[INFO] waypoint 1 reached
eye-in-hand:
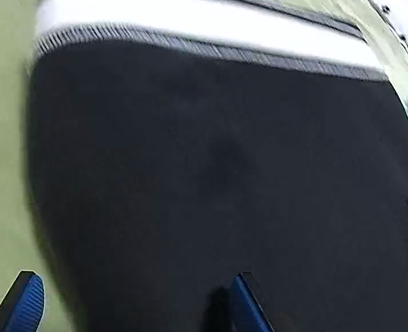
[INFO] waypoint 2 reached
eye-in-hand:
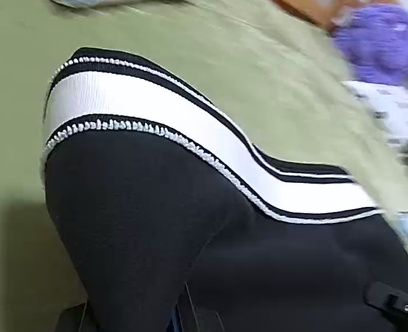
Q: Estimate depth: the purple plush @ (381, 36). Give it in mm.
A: 1218 mm
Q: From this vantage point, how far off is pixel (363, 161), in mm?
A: 718 mm
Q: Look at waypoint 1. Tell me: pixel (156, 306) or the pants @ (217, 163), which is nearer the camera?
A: pixel (156, 306)
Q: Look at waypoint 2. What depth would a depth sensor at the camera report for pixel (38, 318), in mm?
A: 181 mm
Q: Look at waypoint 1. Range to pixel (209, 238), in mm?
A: 140 mm
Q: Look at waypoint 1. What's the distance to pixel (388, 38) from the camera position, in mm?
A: 763 mm
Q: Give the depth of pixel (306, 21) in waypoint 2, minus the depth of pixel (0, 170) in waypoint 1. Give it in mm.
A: 1179 mm
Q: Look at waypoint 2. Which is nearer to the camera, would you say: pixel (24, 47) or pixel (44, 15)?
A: pixel (24, 47)
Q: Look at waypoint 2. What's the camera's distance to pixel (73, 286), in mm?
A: 208 mm
